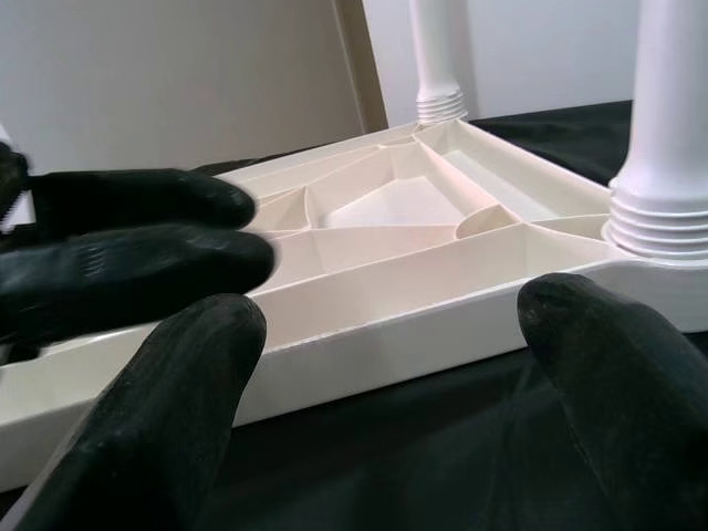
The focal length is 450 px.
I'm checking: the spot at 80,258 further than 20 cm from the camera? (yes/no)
No
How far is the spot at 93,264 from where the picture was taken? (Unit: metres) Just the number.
0.102
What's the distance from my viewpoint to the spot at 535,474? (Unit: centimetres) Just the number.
15.0
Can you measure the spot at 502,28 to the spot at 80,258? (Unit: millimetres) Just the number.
476
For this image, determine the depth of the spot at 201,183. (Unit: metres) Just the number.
0.169
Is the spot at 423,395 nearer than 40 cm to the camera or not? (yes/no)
Yes
